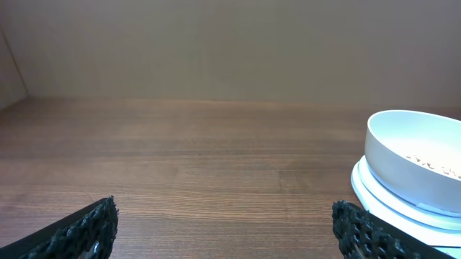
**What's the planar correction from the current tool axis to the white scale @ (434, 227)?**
231 mm to the right / 143 mm down

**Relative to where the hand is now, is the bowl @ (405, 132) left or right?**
right

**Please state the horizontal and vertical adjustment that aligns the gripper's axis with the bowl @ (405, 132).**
264 mm to the right / 86 mm down

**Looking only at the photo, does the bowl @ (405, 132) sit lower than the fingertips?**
no

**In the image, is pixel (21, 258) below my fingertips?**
yes

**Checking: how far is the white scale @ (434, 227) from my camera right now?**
262 mm

